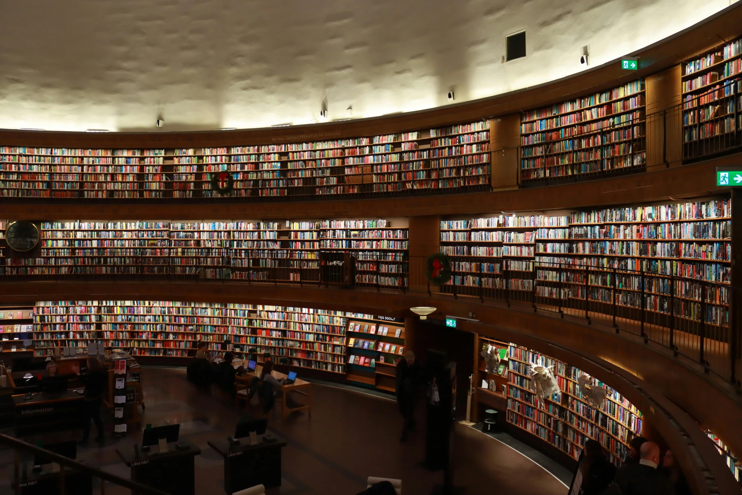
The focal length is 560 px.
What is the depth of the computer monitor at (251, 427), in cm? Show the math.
Edge pixels: (235, 428), (266, 428)
Physical span ≈ 34.8 cm
Span in pixels = 266 − 235 = 31 px
Distance from the camera = focal length × physical span / span in pixels = 560 × 34.8 / 31 = 628.6 cm
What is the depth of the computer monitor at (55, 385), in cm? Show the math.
Edge pixels: (41, 385), (67, 382)
Physical span ≈ 38.2 cm
Span in pixels = √((67 − 41)² + (385 − 382)²) = 26 px
Distance from the camera = focal length × physical span / span in pixels = 560 × 38.2 / 26 = 822.8 cm
